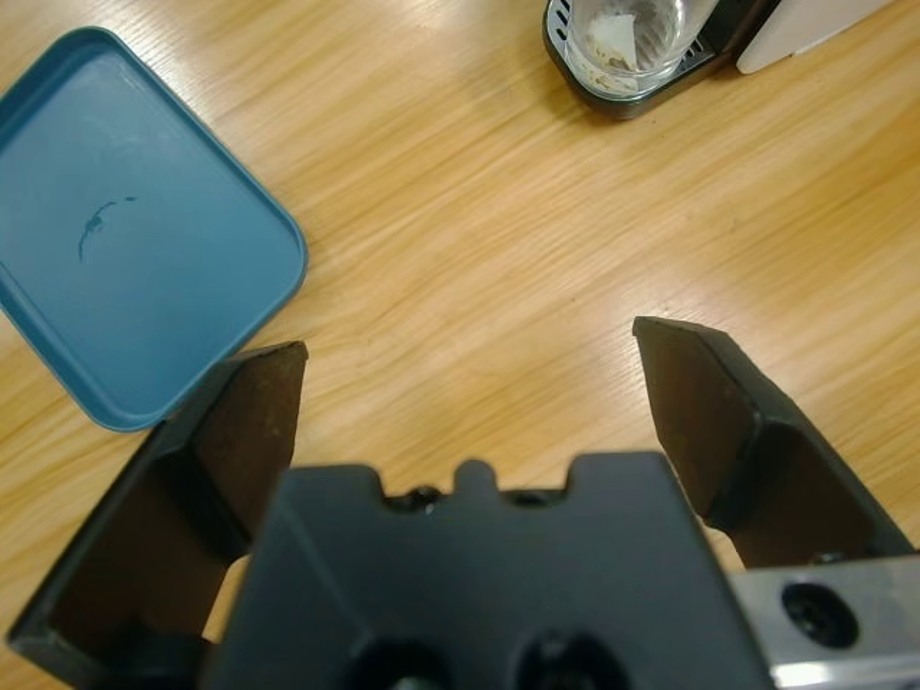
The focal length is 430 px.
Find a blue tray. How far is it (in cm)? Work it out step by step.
Pixel: (148, 255)
Opposite edges: (13, 321), (210, 135)
Apparent size = sqrt((210 - 13)**2 + (321 - 135)**2) = 271 px
Actual size ~ 17.2 cm
Distance = focal length * actual size / apparent size = 430 * 17.2 / 271 = 27.3 cm
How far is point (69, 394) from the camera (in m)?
0.26
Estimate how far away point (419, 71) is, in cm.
26.4
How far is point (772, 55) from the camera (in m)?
0.24
